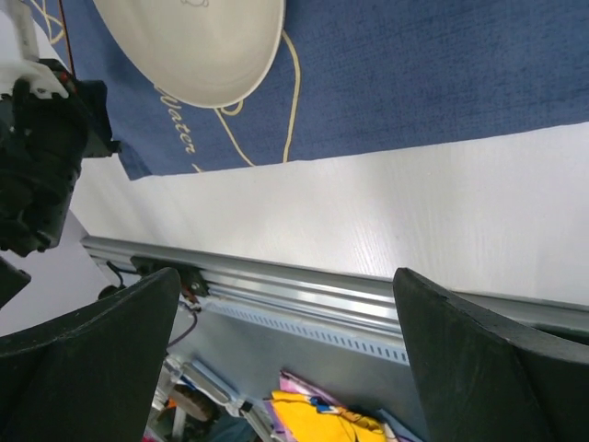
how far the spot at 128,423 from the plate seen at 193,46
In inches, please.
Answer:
12.2
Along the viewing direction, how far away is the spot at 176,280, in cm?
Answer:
14.4
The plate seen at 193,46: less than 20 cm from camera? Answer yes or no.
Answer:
No
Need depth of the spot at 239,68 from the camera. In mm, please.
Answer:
303
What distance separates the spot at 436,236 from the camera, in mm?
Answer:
328
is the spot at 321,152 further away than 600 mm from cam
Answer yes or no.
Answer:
No
